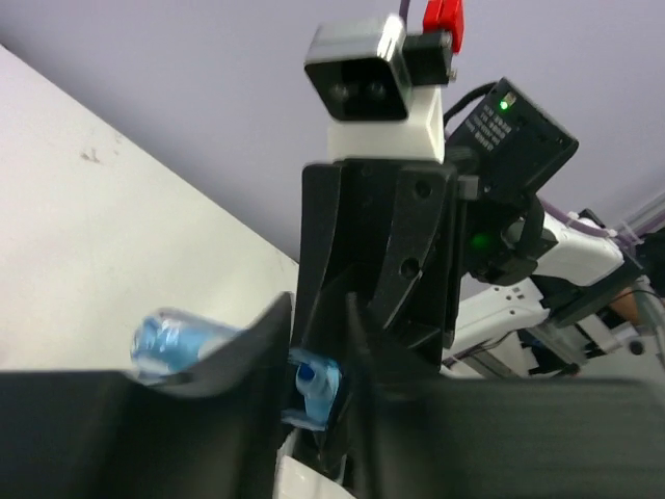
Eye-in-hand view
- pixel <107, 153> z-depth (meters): 0.634
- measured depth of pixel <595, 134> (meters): 0.602
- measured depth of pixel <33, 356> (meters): 0.391
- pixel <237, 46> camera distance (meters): 0.635
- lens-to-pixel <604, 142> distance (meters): 0.606
